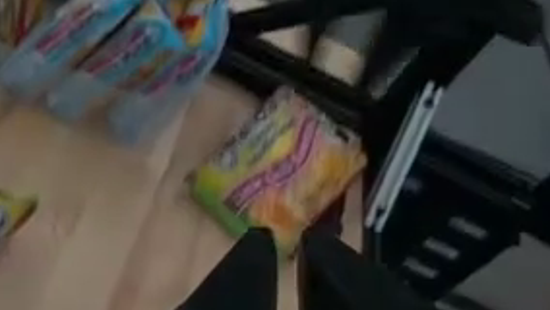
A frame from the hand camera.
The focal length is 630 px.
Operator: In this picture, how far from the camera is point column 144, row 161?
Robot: About 51.7 centimetres.
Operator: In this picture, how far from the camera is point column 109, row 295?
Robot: About 41.9 centimetres.
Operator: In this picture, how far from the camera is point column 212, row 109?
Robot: About 60.6 centimetres.
